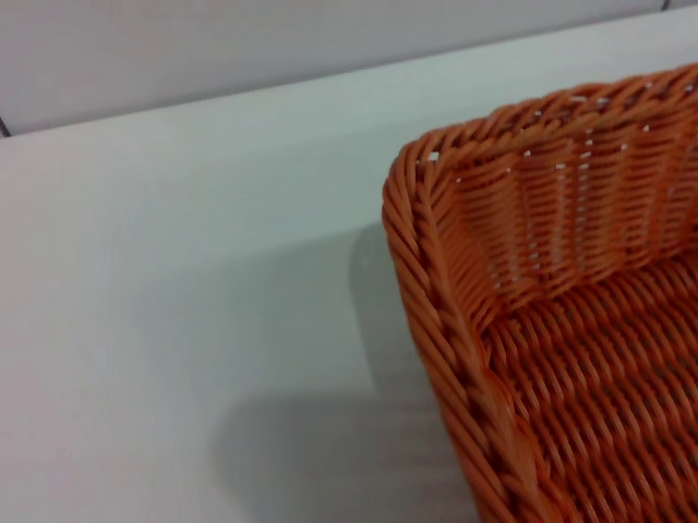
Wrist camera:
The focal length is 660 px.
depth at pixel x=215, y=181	16 inches
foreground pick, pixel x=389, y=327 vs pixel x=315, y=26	pixel x=389, y=327
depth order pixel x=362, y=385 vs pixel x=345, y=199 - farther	pixel x=345, y=199
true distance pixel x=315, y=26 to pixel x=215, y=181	5 inches
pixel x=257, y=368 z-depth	13 inches
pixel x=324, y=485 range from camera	12 inches
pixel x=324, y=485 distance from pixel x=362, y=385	2 inches
